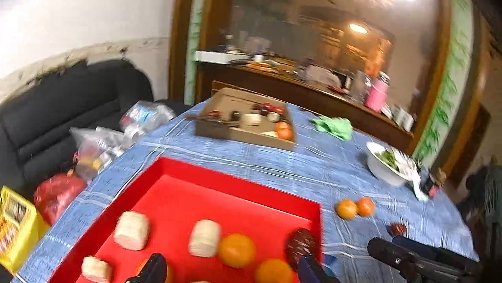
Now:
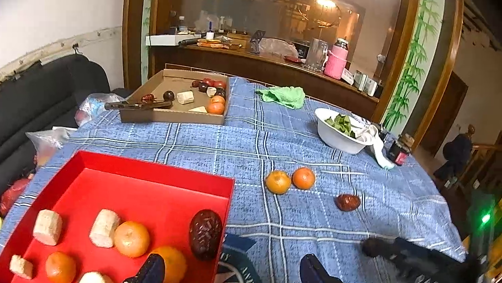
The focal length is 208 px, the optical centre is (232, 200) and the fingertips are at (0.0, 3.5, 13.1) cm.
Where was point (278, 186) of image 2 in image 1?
[348, 212]
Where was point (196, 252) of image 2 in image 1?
[296, 265]
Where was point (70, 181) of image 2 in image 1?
[149, 186]
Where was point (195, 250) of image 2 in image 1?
[296, 264]
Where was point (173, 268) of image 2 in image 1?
[286, 278]
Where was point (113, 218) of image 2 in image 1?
[218, 229]
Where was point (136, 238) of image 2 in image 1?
[244, 250]
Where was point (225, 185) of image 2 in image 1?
[311, 208]
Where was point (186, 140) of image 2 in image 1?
[262, 162]
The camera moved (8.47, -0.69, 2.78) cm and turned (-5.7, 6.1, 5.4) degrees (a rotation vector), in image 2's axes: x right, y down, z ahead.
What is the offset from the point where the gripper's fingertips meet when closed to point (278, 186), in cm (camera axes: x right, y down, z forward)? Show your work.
Match in image 1: (348, 212)
Lens distortion: too large to triangulate
Estimated depth ≈ 26.8 cm
Right of the camera ≈ 6.1 cm
Down from the camera ≈ -1.8 cm
From the fingertips = (right, down, depth) − fingertips = (6.1, -1.8, 26.8) − (0.0, 3.5, 13.1) = (6.1, -5.3, 13.7) cm
If I closed now, would that point be between the fingertips? no
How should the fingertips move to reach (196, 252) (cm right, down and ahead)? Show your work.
Match in image 1: (296, 265)
Lens distortion: too large to triangulate
Estimated depth ≈ 18.8 cm
Right of the camera ≈ -3.4 cm
Down from the camera ≈ 4.9 cm
From the fingertips = (right, down, depth) − fingertips = (-3.4, 4.9, 18.8) − (0.0, 3.5, 13.1) = (-3.4, 1.4, 5.7) cm
If I closed now, would that point be between the fingertips? no
